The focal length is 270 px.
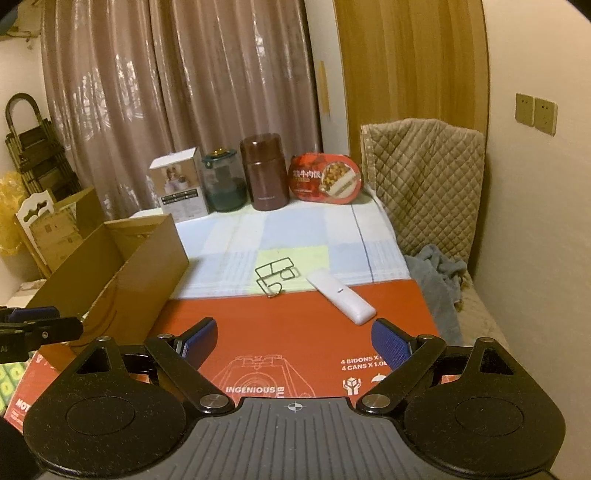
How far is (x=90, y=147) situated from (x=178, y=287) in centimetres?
171.9

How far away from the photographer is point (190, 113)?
138.3 centimetres

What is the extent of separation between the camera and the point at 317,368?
34.8 cm

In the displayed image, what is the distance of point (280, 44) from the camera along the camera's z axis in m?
1.21

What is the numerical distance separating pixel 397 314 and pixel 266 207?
0.46 metres

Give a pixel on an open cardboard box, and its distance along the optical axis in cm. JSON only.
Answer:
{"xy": [122, 273], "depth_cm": 36.9}

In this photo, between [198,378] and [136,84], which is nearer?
[198,378]

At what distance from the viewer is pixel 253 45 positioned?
118.0cm

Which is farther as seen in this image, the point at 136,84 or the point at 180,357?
the point at 136,84

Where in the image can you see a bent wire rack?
(277, 277)

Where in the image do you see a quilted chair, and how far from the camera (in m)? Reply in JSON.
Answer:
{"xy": [425, 181], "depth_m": 0.743}

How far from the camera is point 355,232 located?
598 millimetres

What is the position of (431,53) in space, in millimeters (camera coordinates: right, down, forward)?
(398, -590, 570)

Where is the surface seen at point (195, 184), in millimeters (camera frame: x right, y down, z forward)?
(-272, -194, 708)

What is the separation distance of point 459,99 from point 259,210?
0.71 metres

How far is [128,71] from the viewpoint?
3.872ft

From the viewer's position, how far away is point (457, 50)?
0.55 m

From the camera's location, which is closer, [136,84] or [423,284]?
[423,284]

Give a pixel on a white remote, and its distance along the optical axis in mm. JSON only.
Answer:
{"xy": [342, 297], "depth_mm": 429}

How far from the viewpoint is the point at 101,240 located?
53.6cm

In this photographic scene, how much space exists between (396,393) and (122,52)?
1972 millimetres
